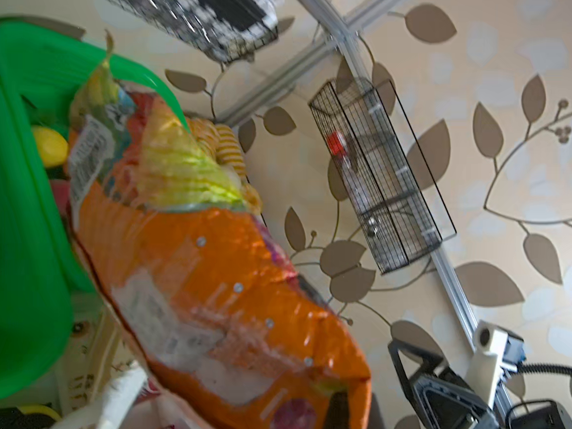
the spot at pixel (x=31, y=155) camera distance - 18.3 inches
the spot at pixel (x=559, y=311) camera distance - 22.4 inches
the spot at pixel (x=289, y=36) camera distance - 29.4 inches
the spot at pixel (x=35, y=67) camera distance - 22.9 inches
